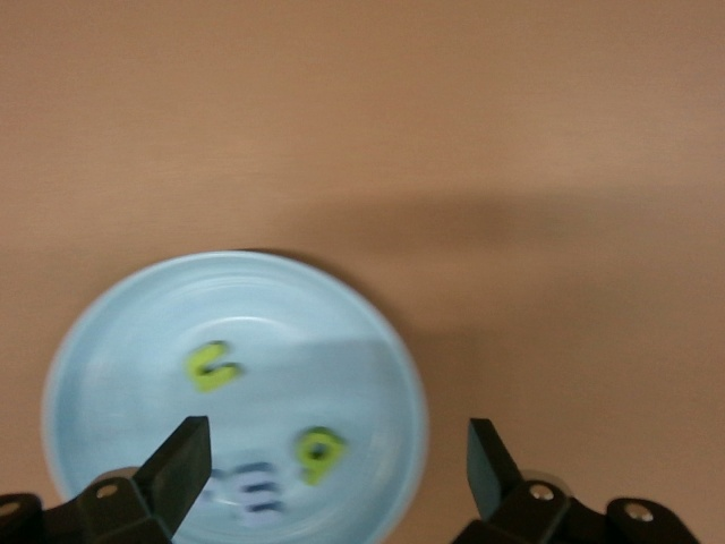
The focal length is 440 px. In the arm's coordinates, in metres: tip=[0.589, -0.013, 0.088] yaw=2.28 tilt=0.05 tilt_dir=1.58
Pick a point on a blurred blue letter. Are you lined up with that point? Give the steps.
Blurred blue letter: at (257, 492)
Going straight down, the gripper lands at: (341, 366)
Error right in the picture ≈ -0.053 m
Error up in the picture ≈ -0.077 m
Picture right, in the arm's axes = (cos(yaw), sin(yaw)) = (cos(2.28), sin(2.28)) = (-0.651, 0.759)
Picture up, in the arm's axes = (-sin(yaw), cos(yaw)) = (-0.759, -0.651)
Move = error right × picture right + error up × picture up = -0.053 × (-0.651, 0.759) + (-0.077) × (-0.759, -0.651) = (0.093, 0.010) m
Goal = tip + move = (0.589, -0.013) + (0.093, 0.010) = (0.682, -0.003) m
Distance to move = √(0.093² + 0.010²) = 0.094 m
Lined up (within 0.02 m)? 0.094 ≥ 0.02, so no
